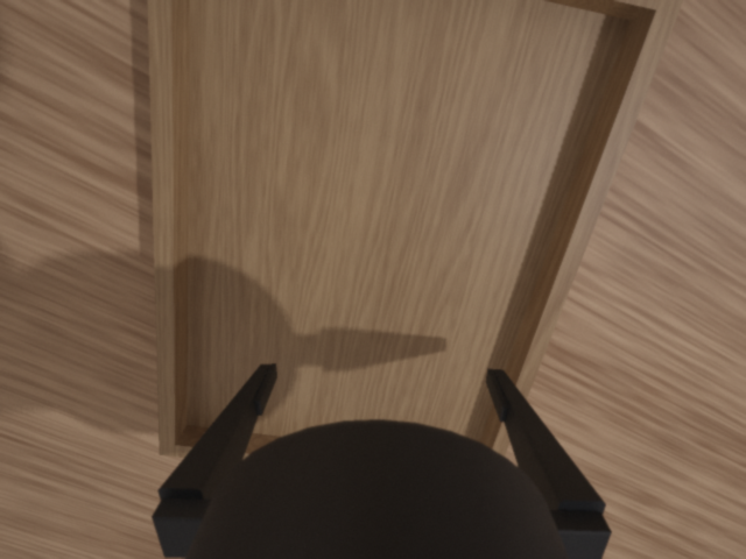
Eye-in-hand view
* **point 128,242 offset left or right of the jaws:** left: 11 cm
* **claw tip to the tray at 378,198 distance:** 7 cm
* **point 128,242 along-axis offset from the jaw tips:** 2 cm
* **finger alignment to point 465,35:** right: 3 cm, up: 12 cm
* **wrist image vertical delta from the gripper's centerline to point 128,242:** up: 5 cm
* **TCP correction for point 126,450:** left: 13 cm, down: 6 cm
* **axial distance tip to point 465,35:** 3 cm
